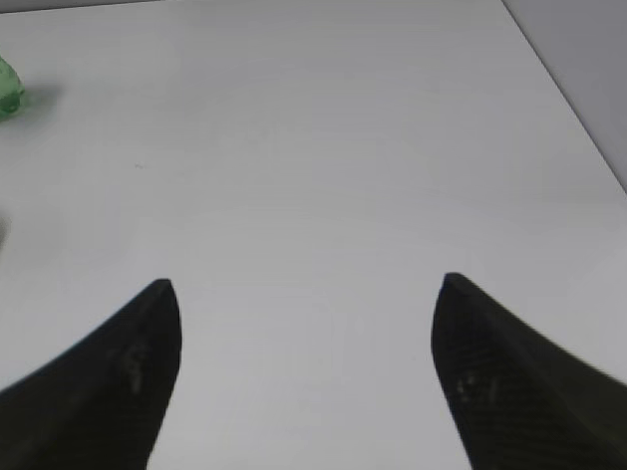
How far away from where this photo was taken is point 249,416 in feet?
1.019

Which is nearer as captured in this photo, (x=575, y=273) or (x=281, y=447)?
(x=281, y=447)

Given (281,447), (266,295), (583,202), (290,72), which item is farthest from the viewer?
(290,72)

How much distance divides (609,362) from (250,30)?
47.9cm

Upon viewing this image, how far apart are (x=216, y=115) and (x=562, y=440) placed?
0.451 metres

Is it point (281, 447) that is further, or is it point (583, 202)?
point (583, 202)

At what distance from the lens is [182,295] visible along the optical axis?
36.2 cm

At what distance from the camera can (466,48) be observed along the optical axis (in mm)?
527

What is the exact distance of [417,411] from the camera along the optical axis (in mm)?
310

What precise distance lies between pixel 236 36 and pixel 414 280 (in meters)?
0.363

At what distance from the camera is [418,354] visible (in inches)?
13.00

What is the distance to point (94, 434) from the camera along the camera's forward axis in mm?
74

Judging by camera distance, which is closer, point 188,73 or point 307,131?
point 307,131

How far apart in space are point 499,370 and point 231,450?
0.249 metres

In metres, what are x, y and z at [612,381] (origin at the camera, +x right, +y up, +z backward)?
(0.047, -0.023, -0.078)

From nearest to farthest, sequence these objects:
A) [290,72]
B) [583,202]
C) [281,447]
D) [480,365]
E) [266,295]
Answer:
[480,365]
[281,447]
[266,295]
[583,202]
[290,72]

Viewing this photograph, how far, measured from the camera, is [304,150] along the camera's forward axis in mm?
444

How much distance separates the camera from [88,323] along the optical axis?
35.1 centimetres

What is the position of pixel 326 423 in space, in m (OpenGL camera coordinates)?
(0.008, -0.116, -0.307)

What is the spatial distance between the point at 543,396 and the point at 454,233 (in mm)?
321

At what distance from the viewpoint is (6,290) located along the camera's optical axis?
368 millimetres

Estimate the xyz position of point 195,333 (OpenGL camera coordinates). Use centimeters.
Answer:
(-8.2, -6.8, -34.4)

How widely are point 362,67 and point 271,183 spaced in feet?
0.606
